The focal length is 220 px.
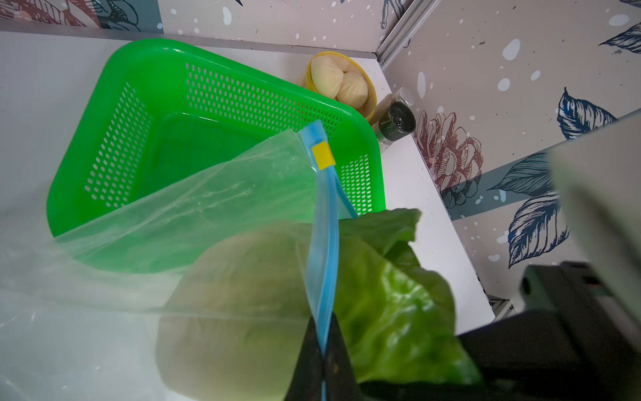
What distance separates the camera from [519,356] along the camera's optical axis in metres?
0.079

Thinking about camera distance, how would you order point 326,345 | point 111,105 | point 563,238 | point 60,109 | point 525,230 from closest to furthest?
1. point 326,345
2. point 111,105
3. point 60,109
4. point 563,238
5. point 525,230

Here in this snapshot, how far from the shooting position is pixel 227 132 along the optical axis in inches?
15.07

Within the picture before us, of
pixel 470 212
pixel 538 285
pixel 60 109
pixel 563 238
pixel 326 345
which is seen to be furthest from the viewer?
pixel 470 212

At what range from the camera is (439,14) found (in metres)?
0.559

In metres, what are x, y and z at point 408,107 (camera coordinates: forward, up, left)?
(0.418, 0.154, -0.167)

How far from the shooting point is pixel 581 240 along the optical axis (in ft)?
0.382

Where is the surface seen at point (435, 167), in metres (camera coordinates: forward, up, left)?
(0.663, 0.078, -0.343)

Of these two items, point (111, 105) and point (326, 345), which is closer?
point (326, 345)

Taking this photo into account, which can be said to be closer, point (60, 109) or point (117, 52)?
point (117, 52)

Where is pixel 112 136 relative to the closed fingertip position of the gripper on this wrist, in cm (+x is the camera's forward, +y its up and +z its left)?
(15.0, 11.2, 22.6)

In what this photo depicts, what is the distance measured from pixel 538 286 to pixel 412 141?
1.834ft

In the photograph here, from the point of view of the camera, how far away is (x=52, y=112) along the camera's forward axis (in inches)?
11.44

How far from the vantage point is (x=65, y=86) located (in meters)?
0.305

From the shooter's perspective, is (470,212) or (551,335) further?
(470,212)

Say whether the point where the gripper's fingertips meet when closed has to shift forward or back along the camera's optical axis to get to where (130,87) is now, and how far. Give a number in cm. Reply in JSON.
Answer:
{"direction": "forward", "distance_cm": 17.1}

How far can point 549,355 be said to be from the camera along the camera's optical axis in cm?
7.6

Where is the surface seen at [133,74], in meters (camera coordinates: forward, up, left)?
(0.266, 0.135, 0.220)

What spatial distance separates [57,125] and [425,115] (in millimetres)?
752

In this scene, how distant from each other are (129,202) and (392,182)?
1.573 feet

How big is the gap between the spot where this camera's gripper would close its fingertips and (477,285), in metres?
0.609

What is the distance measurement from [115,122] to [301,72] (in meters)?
0.372

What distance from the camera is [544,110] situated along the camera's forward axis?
1.460ft

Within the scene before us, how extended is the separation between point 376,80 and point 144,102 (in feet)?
1.789

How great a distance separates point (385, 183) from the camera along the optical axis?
0.515 m

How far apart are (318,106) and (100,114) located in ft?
0.897

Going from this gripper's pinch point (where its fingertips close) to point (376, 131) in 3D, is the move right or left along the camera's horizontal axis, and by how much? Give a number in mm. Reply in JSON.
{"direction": "right", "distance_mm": 109}
